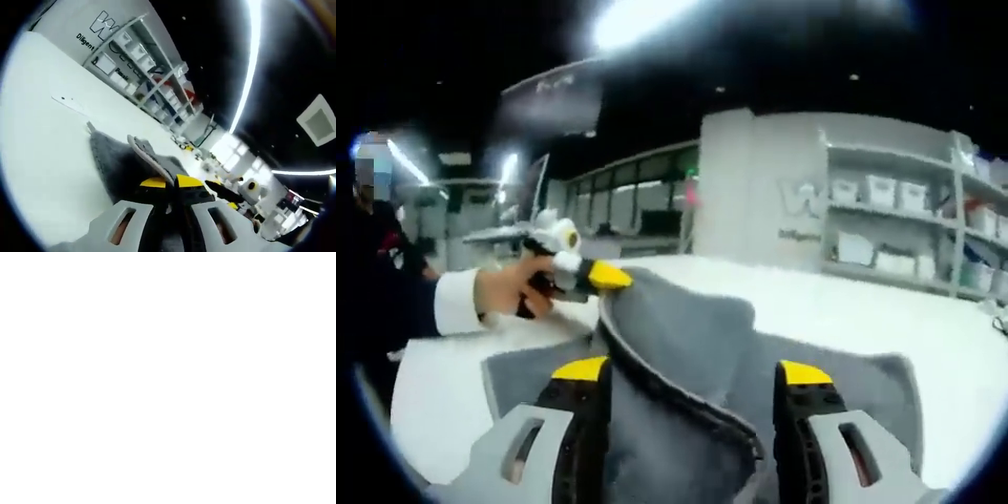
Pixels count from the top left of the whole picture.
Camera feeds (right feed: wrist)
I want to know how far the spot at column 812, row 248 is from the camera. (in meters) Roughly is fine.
It's about 2.20 meters away.

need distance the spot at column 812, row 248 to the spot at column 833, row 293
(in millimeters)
~1954 millimeters

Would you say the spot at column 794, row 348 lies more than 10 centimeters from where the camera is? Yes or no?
yes

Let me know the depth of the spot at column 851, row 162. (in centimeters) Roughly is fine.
It's roughly 167 centimeters from the lens.

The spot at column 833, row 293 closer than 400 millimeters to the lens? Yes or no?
no

